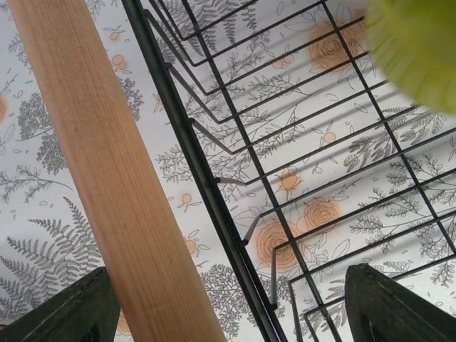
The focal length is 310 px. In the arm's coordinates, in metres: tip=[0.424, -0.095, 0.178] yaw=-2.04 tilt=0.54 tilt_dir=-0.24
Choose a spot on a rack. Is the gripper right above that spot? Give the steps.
Rack: at (210, 57)
Going straight down, the gripper lands at: (238, 269)
Error right in the picture ≈ -0.040 m
Error up in the picture ≈ 0.151 m
Picture right, in the arm's axes = (cos(yaw), sin(yaw)) = (cos(-2.04), sin(-2.04)) = (-0.452, -0.892)
Picture up, in the arm's axes = (-sin(yaw), cos(yaw)) = (0.892, -0.452)
Move = error right * picture right + error up * picture up = -0.040 * (-0.452, -0.892) + 0.151 * (0.892, -0.452) = (0.153, -0.033) m
Target = tip + move = (0.424, -0.095) + (0.153, -0.033) = (0.577, -0.128) m
Length of the move = sqrt(0.153^2 + (-0.033)^2) = 0.157 m
Lined up (within 0.02 m)? 0.157 >= 0.02, so no
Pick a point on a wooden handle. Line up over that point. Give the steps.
Wooden handle: at (168, 311)
Going straight down, the gripper lands at: (238, 269)
Error right in the picture ≈ -0.013 m
Error up in the picture ≈ -0.002 m
Picture right, in the arm's axes = (cos(yaw), sin(yaw)) = (cos(-2.04), sin(-2.04)) = (-0.452, -0.892)
Picture up, in the arm's axes = (-sin(yaw), cos(yaw)) = (0.892, -0.452)
Move = error right * picture right + error up * picture up = -0.013 * (-0.452, -0.892) + (-0.002) * (0.892, -0.452) = (0.004, 0.013) m
Target = tip + move = (0.424, -0.095) + (0.004, 0.013) = (0.428, -0.082) m
Length of the move = sqrt(0.004^2 + 0.013^2) = 0.014 m
Lined up before the move (within 0.02 m)? 0.014 < 0.02, so yes
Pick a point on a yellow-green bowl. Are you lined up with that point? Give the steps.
Yellow-green bowl: at (447, 44)
Going straight down, the gripper lands at: (238, 269)
Error right in the picture ≈ 0.103 m
Error up in the picture ≈ 0.100 m
Picture right, in the arm's axes = (cos(yaw), sin(yaw)) = (cos(-2.04), sin(-2.04)) = (-0.452, -0.892)
Picture up, in the arm's axes = (-sin(yaw), cos(yaw)) = (0.892, -0.452)
Move = error right * picture right + error up * picture up = 0.103 * (-0.452, -0.892) + 0.100 * (0.892, -0.452) = (0.043, -0.137) m
Target = tip + move = (0.424, -0.095) + (0.043, -0.137) = (0.467, -0.232) m
Length of the move = sqrt(0.043^2 + (-0.137)^2) = 0.144 m
Lined up (within 0.02 m)? 0.144 >= 0.02, so no
